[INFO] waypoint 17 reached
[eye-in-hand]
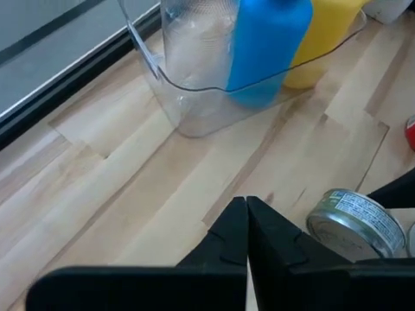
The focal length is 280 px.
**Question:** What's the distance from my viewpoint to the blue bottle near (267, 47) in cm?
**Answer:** The blue bottle near (267, 47) sits about 27.9 cm away.

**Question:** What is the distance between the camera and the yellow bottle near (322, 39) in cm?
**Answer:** 30.6 cm from the camera.

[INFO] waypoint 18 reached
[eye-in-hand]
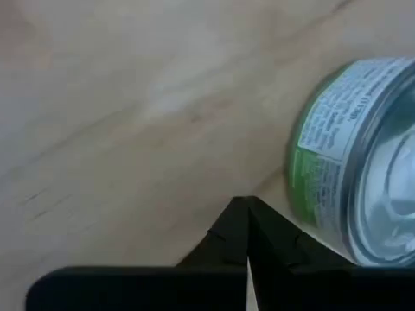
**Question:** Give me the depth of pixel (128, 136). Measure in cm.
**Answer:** About 8.0 cm.

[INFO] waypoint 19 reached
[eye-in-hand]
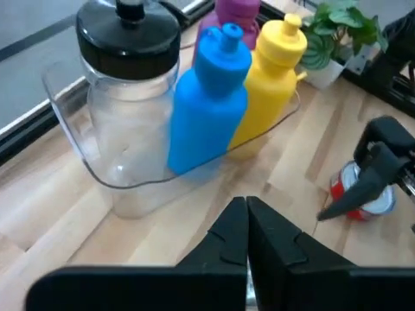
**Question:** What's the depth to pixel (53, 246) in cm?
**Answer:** 29.4 cm, roughly.

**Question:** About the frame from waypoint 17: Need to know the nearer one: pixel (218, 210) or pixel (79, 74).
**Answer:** Pixel (218, 210) sits closer.

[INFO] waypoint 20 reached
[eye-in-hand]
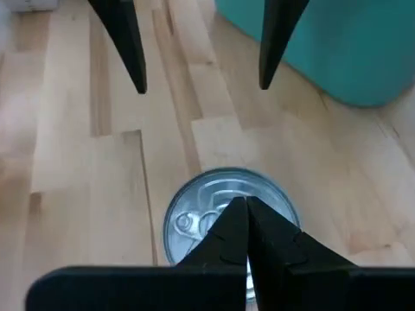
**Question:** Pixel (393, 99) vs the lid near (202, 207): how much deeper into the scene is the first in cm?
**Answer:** Something like 7.6 cm.

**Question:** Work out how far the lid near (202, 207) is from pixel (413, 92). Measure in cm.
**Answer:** approx 25.4 cm

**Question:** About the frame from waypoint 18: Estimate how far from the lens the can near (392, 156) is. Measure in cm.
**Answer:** Somewhere near 9.4 cm.

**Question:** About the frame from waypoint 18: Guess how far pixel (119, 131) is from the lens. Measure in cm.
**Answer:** Roughly 7.9 cm.

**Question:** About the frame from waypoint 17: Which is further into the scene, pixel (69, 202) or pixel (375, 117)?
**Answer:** Pixel (375, 117) is the more distant one.

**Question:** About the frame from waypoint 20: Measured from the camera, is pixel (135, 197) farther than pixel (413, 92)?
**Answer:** no

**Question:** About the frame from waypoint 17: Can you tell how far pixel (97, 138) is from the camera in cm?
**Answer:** 33.9 cm.

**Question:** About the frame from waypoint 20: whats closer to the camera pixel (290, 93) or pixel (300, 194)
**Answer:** The nearer one is pixel (300, 194).

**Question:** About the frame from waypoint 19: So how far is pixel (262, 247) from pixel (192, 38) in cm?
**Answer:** About 51.2 cm apart.

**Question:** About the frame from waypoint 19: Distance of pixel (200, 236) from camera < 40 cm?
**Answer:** yes

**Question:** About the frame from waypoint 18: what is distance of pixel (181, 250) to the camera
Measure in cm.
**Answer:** 9.7 cm, roughly.

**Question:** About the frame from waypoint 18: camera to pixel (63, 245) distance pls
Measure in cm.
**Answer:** Its depth is about 8.1 cm.

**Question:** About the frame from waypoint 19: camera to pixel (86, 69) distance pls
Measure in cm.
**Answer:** Roughly 19.2 cm.

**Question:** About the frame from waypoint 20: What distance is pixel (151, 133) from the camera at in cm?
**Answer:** Roughly 24.7 cm.

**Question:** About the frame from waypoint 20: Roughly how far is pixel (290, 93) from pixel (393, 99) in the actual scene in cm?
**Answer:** About 9.7 cm, straight-line.

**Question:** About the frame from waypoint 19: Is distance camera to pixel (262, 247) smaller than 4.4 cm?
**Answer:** no

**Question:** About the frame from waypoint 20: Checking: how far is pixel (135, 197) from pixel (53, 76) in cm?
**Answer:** It's about 16.4 cm.

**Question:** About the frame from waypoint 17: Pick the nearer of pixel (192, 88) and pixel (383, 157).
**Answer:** That's pixel (192, 88).

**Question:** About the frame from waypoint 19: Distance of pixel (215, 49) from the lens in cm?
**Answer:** It's about 22.6 cm away.

